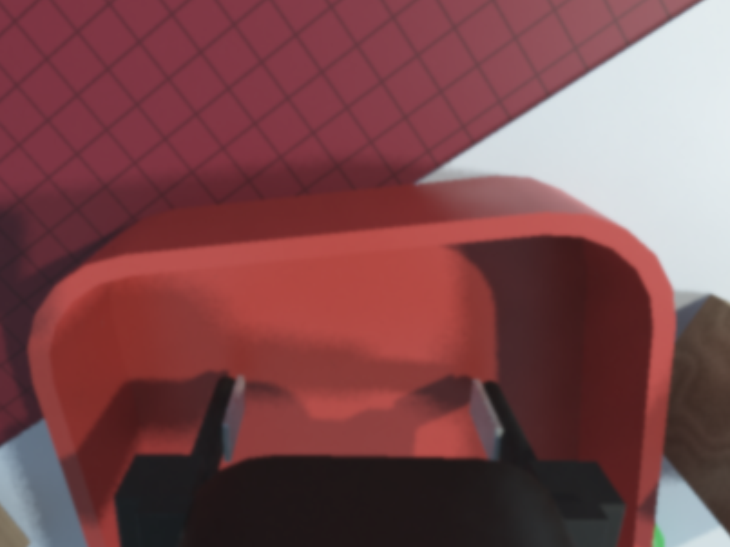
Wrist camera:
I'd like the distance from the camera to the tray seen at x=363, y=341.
Relative to the camera, the tray seen at x=363, y=341 sits at a depth of 18.3 cm.
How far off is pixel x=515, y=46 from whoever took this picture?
From the lens, pixel x=515, y=46 is about 15.6 cm away.
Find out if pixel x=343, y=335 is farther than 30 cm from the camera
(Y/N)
N.
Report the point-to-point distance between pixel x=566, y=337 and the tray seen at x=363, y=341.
The distance from pixel x=566, y=337 to the tray seen at x=363, y=341 is 6.6 cm.
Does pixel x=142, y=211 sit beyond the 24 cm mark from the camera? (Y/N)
N.
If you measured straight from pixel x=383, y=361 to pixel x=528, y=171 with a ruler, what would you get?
Pixel x=383, y=361 and pixel x=528, y=171 are 7.6 cm apart.
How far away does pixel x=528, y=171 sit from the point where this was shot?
Relative to the camera, pixel x=528, y=171 sits at a depth of 16.7 cm.
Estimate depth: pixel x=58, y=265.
Pixel x=58, y=265 is at a depth of 17.4 cm.
